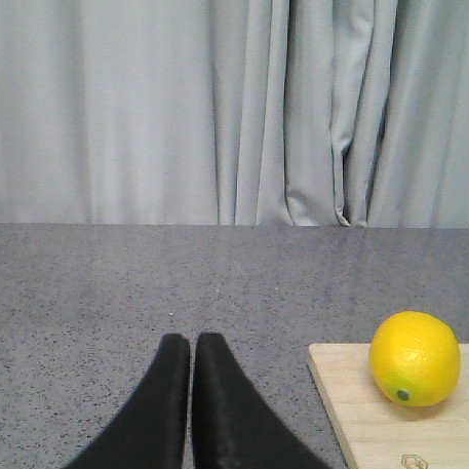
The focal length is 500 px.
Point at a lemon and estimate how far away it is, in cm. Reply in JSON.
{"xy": [415, 349], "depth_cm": 38.4}
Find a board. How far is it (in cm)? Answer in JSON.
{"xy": [458, 443], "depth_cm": 37.4}
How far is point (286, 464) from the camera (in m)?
0.065
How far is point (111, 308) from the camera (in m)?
0.559
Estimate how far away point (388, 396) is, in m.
0.392
